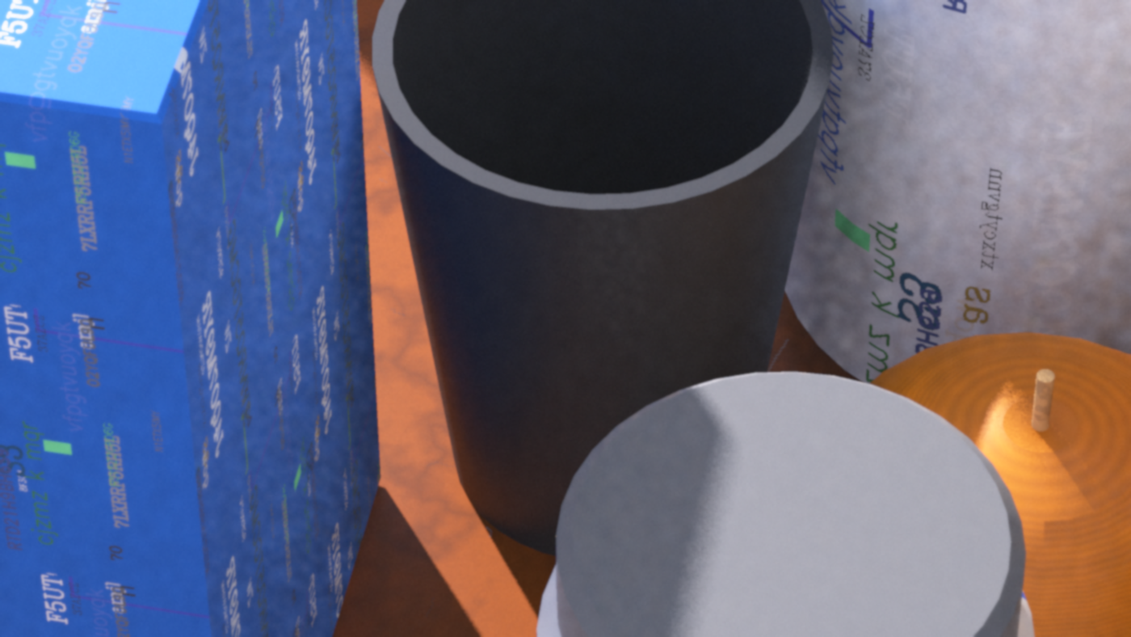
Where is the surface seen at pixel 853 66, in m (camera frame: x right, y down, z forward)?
(0.044, -0.038, 0.670)

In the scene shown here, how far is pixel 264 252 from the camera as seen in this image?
1.952ft

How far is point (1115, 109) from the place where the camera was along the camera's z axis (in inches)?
25.86

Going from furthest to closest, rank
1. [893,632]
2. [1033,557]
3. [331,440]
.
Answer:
[331,440] → [1033,557] → [893,632]

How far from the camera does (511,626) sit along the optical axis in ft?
2.255

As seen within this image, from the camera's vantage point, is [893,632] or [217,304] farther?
[217,304]

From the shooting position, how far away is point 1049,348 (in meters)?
0.640

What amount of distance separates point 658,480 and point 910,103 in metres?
0.134

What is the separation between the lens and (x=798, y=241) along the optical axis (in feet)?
2.339

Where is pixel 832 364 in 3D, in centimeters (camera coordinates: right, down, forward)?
(4.4, 0.8, 72.5)

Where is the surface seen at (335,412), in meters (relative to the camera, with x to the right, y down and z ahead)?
(-0.034, 0.014, 0.661)

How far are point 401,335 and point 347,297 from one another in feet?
0.237

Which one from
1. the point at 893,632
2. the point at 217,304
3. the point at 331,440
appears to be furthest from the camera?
the point at 331,440

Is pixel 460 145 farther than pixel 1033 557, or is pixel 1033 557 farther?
pixel 460 145

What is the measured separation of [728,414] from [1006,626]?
4.6 centimetres

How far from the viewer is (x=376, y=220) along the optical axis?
29.47 inches

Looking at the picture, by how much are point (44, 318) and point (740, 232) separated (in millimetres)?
124

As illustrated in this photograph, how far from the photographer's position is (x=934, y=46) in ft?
2.145

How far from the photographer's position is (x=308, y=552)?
2.151 ft

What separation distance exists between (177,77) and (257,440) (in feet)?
0.291

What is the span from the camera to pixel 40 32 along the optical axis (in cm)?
53.6
